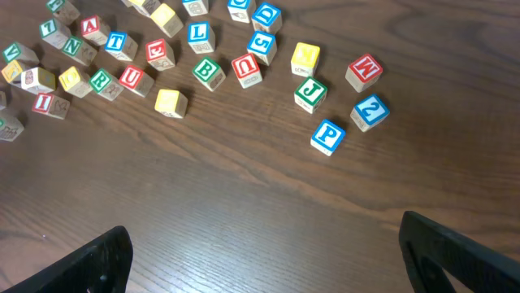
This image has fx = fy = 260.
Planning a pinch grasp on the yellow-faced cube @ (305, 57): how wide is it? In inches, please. 1.3in.
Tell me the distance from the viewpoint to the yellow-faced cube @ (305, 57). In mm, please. 334mm.
